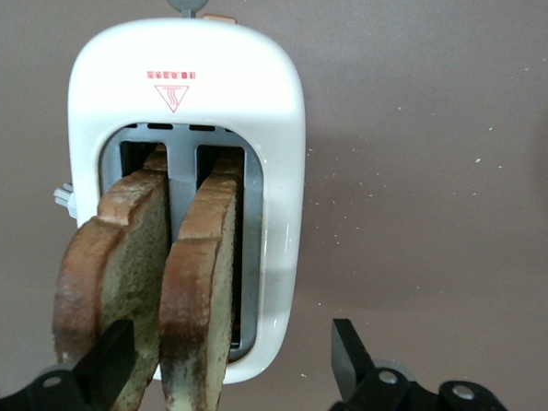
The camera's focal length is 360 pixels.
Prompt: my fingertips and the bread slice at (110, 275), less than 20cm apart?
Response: Yes.

